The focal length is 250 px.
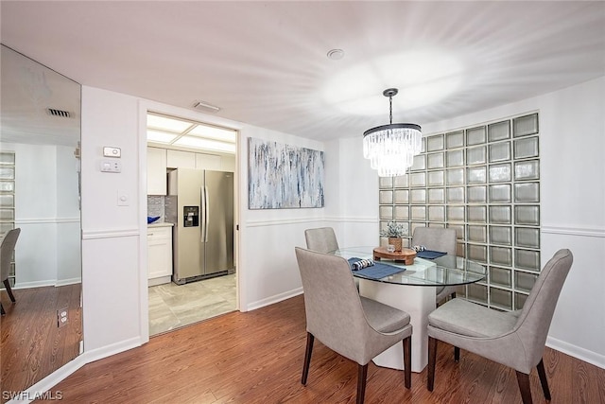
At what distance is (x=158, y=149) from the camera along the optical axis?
4.03m

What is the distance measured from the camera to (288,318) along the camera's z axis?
108 inches

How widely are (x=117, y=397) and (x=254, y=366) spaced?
0.88 m

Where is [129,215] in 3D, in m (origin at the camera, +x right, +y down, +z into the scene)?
(-1.52, 0.12, 2.20)

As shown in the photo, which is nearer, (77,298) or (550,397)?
(550,397)

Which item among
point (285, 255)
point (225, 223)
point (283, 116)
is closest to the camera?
point (283, 116)

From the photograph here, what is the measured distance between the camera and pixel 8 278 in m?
1.56

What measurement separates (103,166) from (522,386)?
321cm

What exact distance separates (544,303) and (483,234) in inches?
57.0

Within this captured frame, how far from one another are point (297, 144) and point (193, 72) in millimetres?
1870

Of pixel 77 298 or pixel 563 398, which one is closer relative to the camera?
pixel 563 398

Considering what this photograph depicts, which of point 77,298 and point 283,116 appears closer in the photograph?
point 77,298

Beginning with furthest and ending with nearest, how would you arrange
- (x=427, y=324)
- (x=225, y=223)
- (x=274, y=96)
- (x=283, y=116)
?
(x=225, y=223) > (x=283, y=116) > (x=274, y=96) > (x=427, y=324)

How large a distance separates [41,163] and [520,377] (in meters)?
3.27

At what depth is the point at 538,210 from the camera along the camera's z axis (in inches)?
89.1

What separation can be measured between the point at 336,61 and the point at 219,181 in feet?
10.2

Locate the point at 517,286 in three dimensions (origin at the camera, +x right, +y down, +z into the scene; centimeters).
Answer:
(204, 80, 237)

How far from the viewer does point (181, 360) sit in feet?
6.59

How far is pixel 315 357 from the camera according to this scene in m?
2.05

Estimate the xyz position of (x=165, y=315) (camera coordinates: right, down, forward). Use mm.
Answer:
(-1524, 1265, 2791)

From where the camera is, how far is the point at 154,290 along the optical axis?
3.58 meters

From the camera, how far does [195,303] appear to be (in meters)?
3.13

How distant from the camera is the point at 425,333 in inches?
73.9
